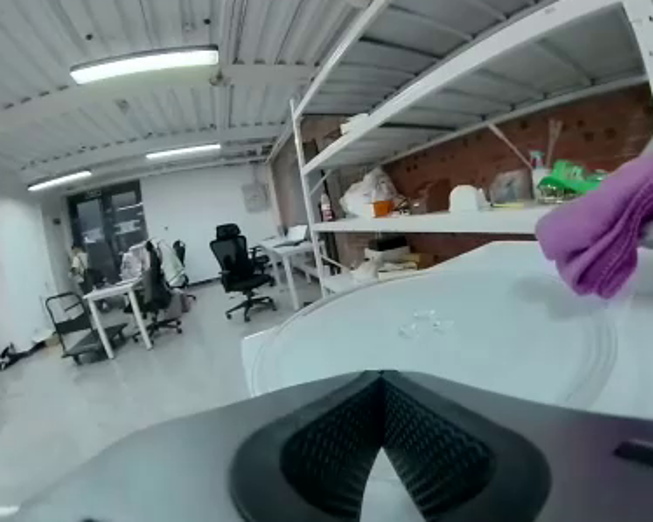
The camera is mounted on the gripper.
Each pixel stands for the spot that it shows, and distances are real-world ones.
(1) What distance is there between pixel (503, 61) and pixel (474, 161)?
Solution: 0.80 metres
(2) Where along the depth axis is pixel (158, 301), counting from the camera?
Solution: 3.04 metres
(3) Less than 0.2 metres between the lens and pixel (503, 61)? Answer yes or no.
Solution: No
(4) What is the distance between the camera and pixel (575, 144)?
Solution: 0.71 metres
(5) From where this photo was taken, how far away is pixel (203, 93)?
Solution: 2.99 metres
(6) How far off is pixel (245, 281) from whoever took this picture?
Solution: 3.37 metres
(7) How far from the camera would you say pixel (220, 388) is?
Solution: 1.94 metres
(8) At what distance from the camera does pixel (474, 161) appear?
Solution: 1.23 metres
